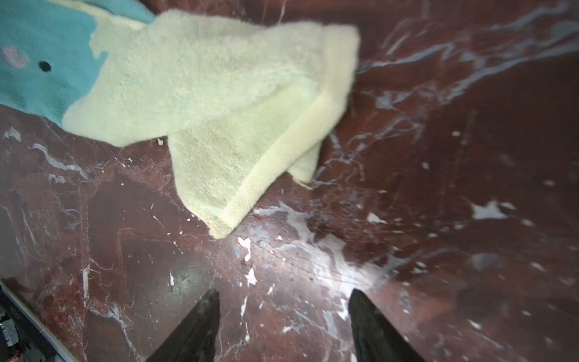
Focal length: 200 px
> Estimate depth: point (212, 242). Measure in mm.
161 mm.
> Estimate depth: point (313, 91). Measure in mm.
87 mm.
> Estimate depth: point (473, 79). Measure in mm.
95 mm.
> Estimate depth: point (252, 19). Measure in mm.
132 mm.
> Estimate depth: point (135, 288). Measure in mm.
202 mm.
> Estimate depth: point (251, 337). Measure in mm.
155 mm.
